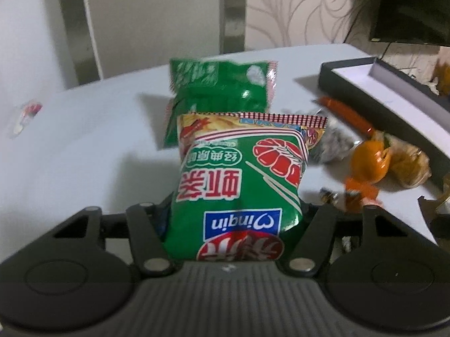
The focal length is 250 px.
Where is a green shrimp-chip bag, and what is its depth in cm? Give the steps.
Location: (243, 175)
Edges: (179, 179), (298, 193)
Size in pixels = sqrt((298 - 179)**2 + (193 - 179)**2) = 120 px
Physical size ~ 5.2 cm
Depth = focal length * physical size / size in pixels = 250 * 5.2 / 120 = 10.8 cm
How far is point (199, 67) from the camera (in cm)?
26.0
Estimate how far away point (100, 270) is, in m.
0.05
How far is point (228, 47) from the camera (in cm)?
54.5
